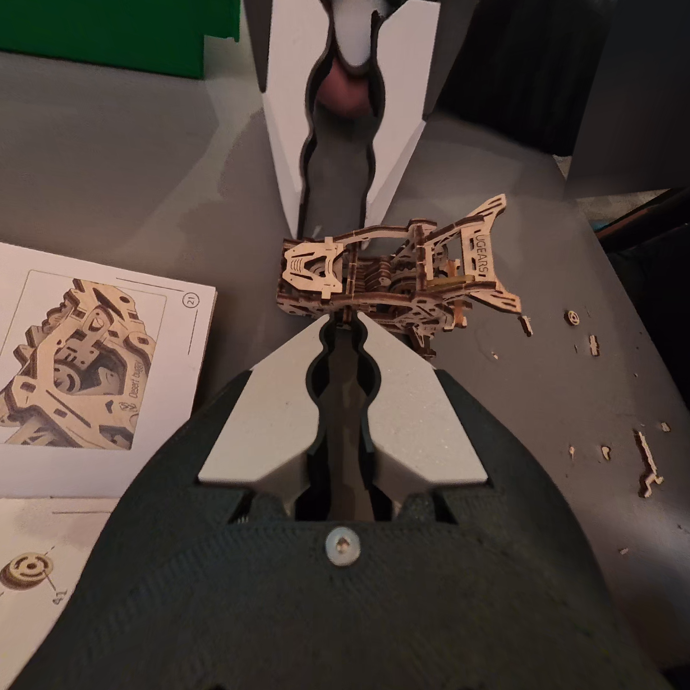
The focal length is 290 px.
Which is the far one, pixel <433, 510> or the wooden model at <392, 272>?
Answer: the wooden model at <392, 272>
Need the closer of pixel <573, 549> and pixel <21, 465> to the camera.
Answer: pixel <573, 549>
Give the 3D distance separating the wooden model at <392, 272> and pixel <573, 549>. Answer in millimetres.
Answer: 124 mm
Camera-to-pixel <486, 413> range? Answer in millimetres.
Answer: 80 mm
What is the depth value of pixel <352, 372>? Answer in millimetres.
Answer: 162 mm
In this picture, how far from the camera is pixel <47, 394>? Answer in millimetres.
Answer: 101 mm
